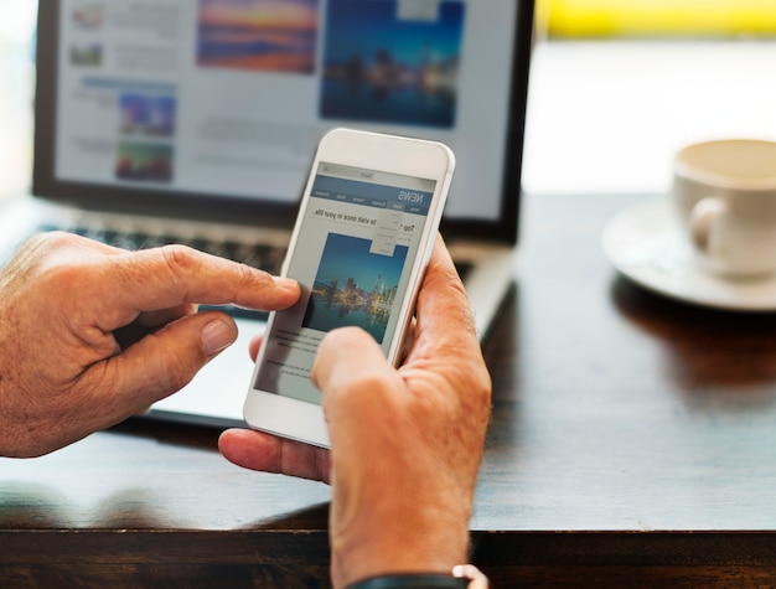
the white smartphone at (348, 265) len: 0.140 metres.
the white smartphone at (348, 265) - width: 0.060 metres.
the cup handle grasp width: 0.015 metres.
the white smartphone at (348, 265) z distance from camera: 0.640 metres.
